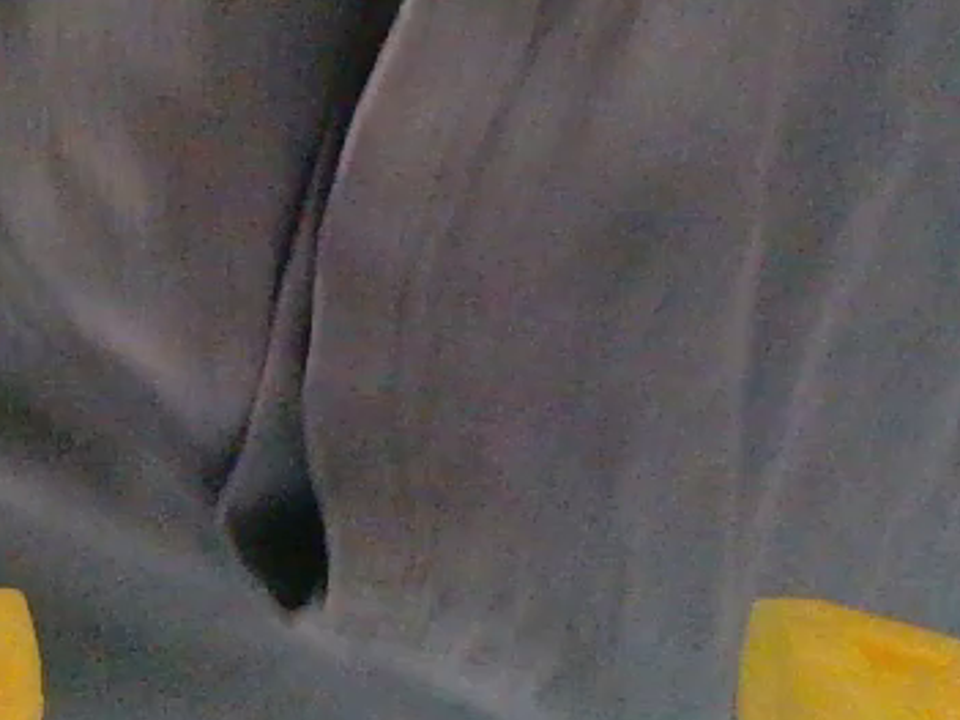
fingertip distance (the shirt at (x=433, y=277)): 9.6 cm
